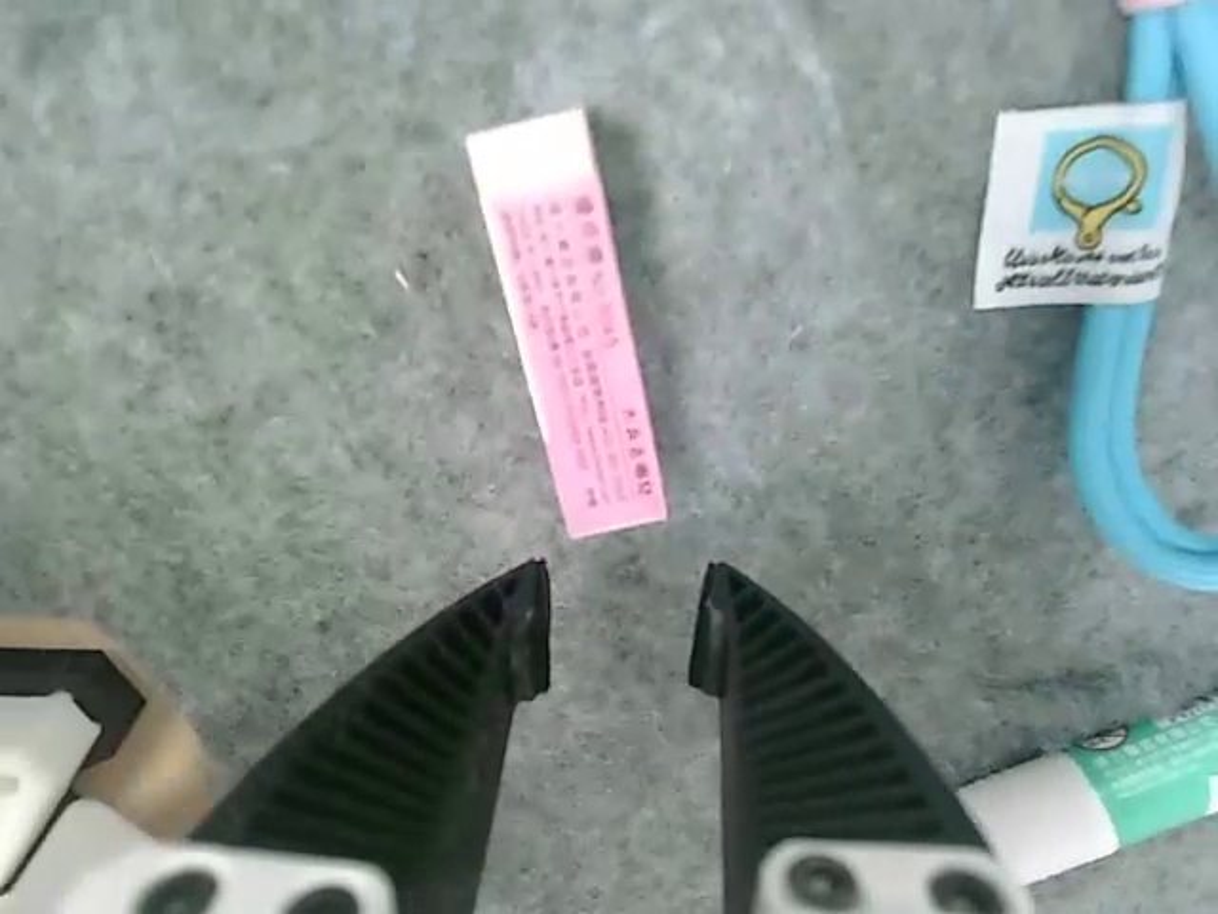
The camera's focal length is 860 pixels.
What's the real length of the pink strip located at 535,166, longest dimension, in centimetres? Approximately 6.3 centimetres
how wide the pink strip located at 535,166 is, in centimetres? Approximately 1.6 centimetres
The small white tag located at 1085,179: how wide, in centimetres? Approximately 3.0 centimetres
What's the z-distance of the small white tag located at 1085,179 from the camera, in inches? Approximately 5.3 inches
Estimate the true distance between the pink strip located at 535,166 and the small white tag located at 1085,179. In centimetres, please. Approximately 8.5 centimetres
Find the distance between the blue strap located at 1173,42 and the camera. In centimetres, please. Approximately 12.6 centimetres
